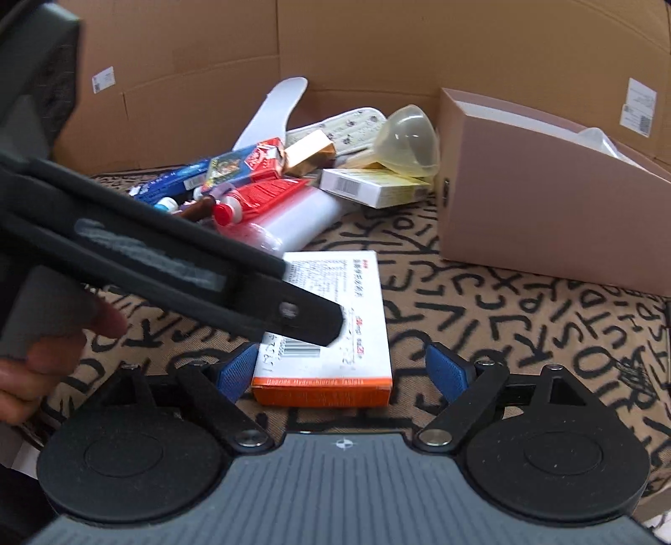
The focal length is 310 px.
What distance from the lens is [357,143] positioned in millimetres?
366

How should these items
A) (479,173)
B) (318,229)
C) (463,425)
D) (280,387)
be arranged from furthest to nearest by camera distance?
(318,229), (479,173), (280,387), (463,425)

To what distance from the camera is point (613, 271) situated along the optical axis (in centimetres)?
21.1

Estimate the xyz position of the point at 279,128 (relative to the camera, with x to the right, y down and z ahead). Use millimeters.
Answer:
(-80, -177, 355)

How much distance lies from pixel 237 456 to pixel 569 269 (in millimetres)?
281

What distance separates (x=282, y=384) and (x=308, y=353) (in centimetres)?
1.9

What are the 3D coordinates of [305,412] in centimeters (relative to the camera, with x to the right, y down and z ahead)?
(-1.9, 6.9, 14.3)

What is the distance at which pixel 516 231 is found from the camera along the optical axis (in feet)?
0.71

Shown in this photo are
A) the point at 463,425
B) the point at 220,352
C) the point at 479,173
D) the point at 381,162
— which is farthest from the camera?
the point at 381,162

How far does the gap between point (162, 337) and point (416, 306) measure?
173 mm

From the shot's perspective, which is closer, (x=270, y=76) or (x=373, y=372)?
(x=373, y=372)

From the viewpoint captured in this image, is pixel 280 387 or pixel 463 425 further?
pixel 280 387

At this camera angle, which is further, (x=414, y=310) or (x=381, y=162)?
(x=381, y=162)

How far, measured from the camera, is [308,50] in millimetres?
375

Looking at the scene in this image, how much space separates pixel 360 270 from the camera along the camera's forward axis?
19.2 cm

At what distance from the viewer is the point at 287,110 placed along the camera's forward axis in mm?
372

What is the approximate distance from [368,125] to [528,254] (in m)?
0.25

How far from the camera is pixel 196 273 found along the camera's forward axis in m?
0.06

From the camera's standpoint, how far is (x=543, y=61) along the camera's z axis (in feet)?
1.01

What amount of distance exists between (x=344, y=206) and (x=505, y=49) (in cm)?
33.7

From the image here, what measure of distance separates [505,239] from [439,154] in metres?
0.13

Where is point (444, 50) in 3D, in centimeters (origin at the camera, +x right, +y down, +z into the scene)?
(13.9, -30.8, 34.0)

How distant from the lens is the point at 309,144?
33.8 cm
